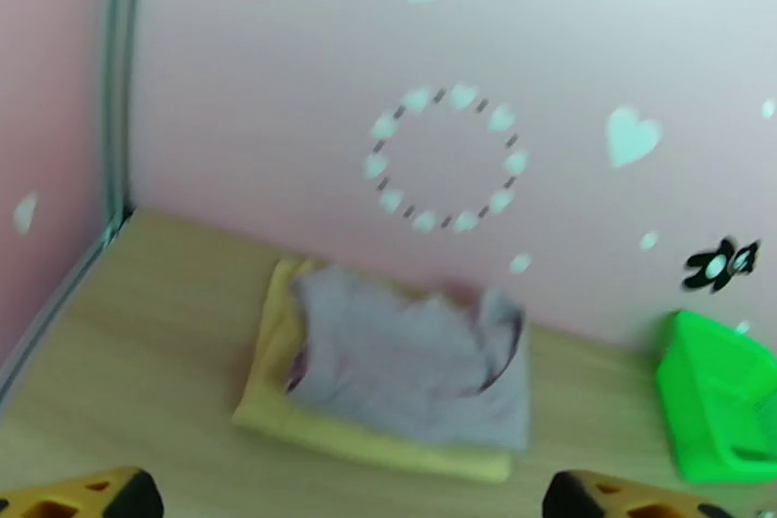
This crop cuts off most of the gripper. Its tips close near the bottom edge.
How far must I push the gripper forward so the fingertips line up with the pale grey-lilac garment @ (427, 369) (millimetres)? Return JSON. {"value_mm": 262}
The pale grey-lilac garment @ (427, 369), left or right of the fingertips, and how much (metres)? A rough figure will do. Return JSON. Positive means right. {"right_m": 0.07}
